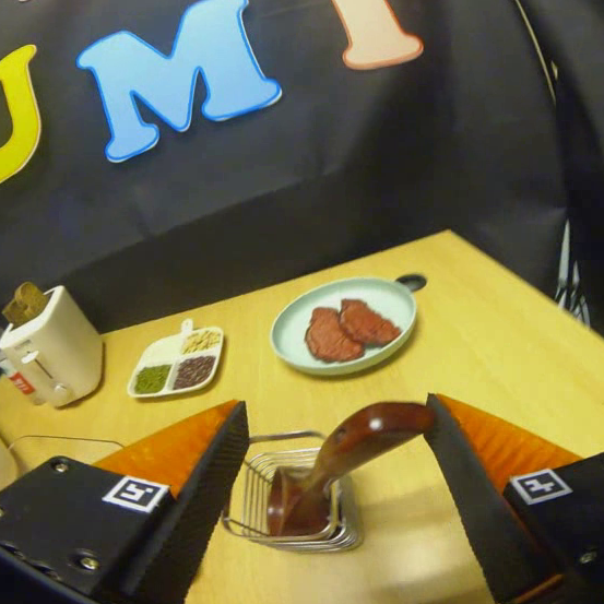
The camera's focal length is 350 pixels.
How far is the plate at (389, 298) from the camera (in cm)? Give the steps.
Physical size ≈ 21.0 cm
Edges: (274, 350), (415, 303)
Apparent size = sqrt((415 - 274)^2 + (350 - 303)^2) = 149 px
Distance from the camera = focal length * physical size / apparent size = 350 * 21.0 / 149 = 49.3 cm
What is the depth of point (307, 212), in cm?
66.0
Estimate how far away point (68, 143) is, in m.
0.521
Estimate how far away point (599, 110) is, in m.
0.432
